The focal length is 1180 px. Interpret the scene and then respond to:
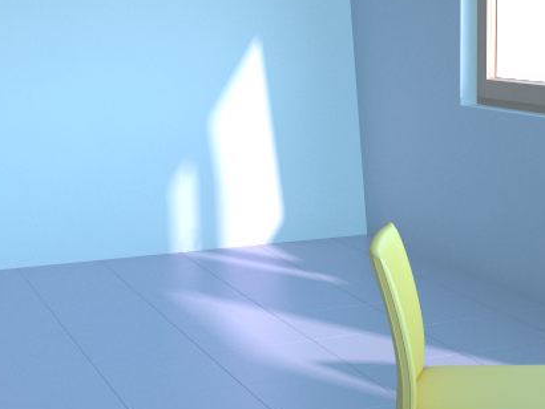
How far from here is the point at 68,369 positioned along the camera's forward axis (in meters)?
3.89

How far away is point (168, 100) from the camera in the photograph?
555 cm

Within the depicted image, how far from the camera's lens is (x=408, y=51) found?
535 cm

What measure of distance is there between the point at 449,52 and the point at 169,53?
1.34 meters

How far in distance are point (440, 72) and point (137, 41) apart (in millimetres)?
1414

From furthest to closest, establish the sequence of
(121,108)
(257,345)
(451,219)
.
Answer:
(121,108) > (451,219) > (257,345)

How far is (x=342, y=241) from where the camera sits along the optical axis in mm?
5792

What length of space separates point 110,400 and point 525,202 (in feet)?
6.15

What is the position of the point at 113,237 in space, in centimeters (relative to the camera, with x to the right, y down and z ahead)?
(-75, 15, 553)

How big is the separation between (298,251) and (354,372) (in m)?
1.82

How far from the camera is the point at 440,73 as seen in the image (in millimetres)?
5104

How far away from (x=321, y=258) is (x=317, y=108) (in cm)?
82

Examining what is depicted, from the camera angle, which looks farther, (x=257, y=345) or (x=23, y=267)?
(x=23, y=267)

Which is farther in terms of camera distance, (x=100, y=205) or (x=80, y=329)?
(x=100, y=205)

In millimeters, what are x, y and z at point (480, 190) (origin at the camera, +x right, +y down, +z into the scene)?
(847, -56, 4884)

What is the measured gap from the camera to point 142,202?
5.55 meters

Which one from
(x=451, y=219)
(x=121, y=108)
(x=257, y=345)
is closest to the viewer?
(x=257, y=345)

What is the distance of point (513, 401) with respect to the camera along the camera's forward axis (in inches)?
94.8

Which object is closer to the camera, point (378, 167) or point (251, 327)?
point (251, 327)

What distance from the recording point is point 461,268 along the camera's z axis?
200 inches

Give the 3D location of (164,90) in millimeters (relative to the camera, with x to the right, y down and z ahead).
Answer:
(-511, -535, 5545)

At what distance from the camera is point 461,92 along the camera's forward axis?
4.96m

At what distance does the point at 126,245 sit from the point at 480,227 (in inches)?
66.0
